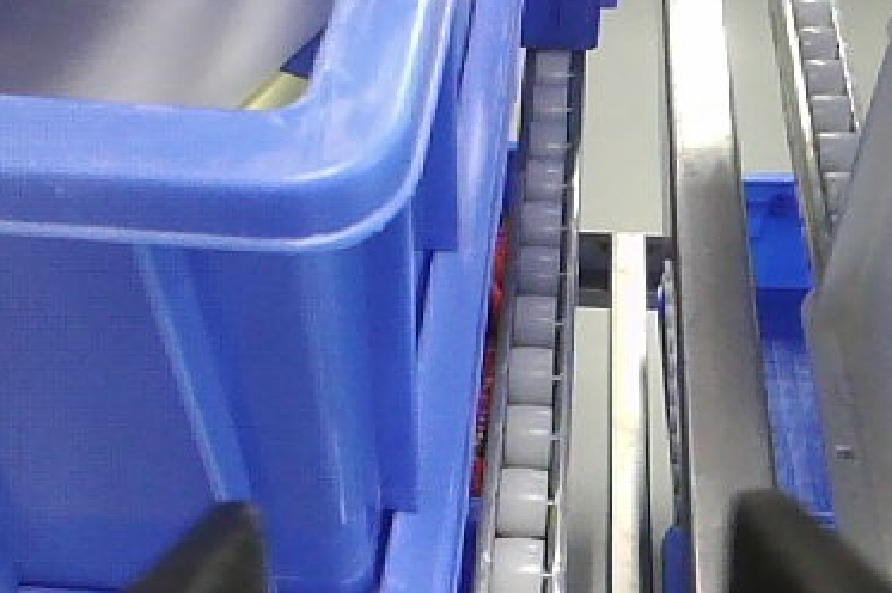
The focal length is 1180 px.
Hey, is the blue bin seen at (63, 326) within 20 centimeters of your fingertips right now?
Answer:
Yes.
